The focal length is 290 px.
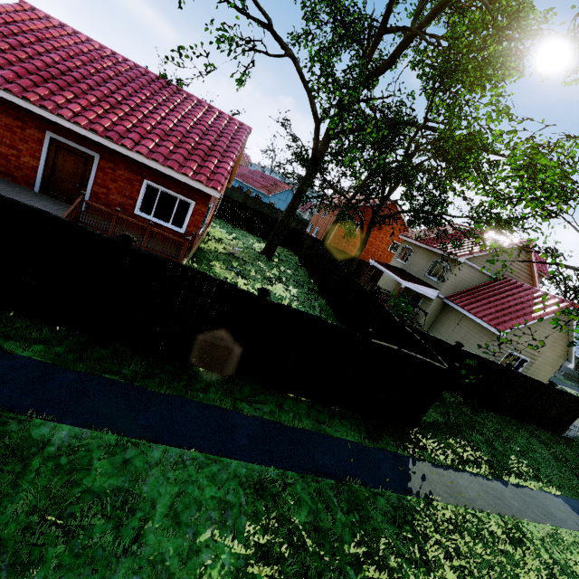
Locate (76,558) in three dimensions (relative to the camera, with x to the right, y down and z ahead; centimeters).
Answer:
(-256, 323, 347)

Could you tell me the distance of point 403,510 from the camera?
6.30 meters

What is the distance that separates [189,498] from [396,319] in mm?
9419

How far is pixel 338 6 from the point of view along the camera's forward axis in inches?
730

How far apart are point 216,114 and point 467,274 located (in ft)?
64.8

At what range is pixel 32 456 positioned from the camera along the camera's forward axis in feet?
13.5

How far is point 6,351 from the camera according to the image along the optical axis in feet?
17.6

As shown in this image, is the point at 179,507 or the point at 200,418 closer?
the point at 179,507

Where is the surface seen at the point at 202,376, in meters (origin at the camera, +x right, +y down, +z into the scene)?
(-2.16, 2.16, 7.16)

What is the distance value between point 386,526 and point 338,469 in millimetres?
1303

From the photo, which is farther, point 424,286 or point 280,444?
point 424,286

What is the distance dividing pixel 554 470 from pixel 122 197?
65.6 feet

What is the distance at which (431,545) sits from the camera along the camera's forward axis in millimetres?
5848

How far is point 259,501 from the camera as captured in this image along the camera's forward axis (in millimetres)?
5059

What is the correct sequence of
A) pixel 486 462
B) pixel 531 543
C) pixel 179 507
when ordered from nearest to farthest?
1. pixel 179 507
2. pixel 531 543
3. pixel 486 462

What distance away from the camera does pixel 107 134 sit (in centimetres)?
1002

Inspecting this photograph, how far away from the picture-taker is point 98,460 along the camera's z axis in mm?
4492

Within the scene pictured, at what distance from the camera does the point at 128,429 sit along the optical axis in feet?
16.8

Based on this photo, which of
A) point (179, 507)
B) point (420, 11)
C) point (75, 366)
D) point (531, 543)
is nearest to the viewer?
point (179, 507)

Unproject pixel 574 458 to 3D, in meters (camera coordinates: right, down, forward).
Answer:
(13.05, 7.74, 13.27)

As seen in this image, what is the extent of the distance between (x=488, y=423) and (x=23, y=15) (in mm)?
25513

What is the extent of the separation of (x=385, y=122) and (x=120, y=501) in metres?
20.0

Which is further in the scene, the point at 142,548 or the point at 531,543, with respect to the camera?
the point at 531,543
